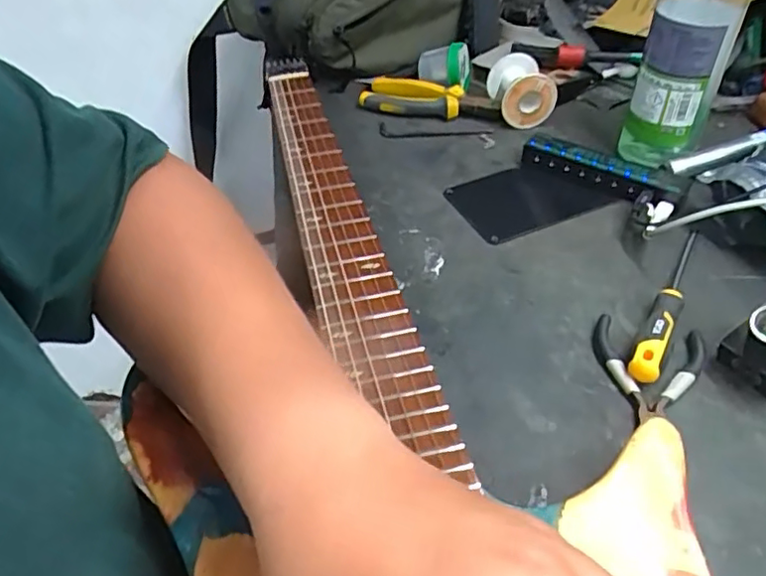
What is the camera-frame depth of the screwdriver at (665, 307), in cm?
40.2
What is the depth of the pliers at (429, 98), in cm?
62.6
